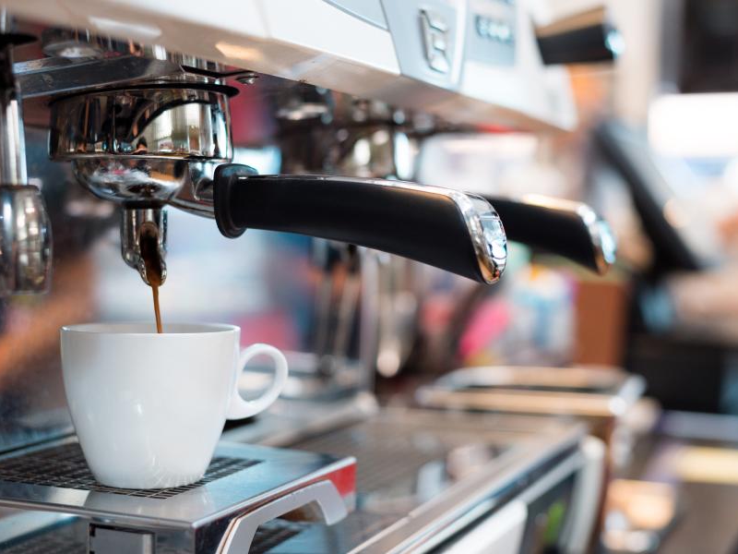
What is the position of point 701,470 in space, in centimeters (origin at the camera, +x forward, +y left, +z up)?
(127, -43, -25)

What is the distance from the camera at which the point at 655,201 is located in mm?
1817

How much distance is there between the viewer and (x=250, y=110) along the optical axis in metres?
0.59

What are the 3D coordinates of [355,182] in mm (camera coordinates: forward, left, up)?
(457, 6, 44)

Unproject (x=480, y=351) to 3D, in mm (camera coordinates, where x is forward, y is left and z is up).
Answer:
(1499, -170, -114)

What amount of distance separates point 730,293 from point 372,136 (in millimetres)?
1535

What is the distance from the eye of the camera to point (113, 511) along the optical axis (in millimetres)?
436

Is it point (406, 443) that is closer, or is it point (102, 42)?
point (102, 42)

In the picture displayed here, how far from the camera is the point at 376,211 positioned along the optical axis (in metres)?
0.45

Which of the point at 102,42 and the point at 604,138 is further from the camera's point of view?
the point at 604,138

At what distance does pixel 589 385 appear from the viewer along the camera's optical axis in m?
1.06

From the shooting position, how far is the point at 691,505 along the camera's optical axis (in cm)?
109

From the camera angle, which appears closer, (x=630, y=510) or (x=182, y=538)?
(x=182, y=538)

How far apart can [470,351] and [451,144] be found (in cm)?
39

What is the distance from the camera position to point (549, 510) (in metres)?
0.77

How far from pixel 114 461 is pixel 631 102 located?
2334mm

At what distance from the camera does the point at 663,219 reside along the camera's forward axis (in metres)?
1.80

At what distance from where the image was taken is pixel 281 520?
1.83 ft

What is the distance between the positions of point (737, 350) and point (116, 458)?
4.63 feet

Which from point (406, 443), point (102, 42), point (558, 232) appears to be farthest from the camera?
point (406, 443)

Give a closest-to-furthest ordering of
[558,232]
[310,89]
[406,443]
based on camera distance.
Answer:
[310,89] < [558,232] < [406,443]

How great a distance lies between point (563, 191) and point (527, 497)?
1.58 meters

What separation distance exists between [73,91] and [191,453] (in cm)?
18
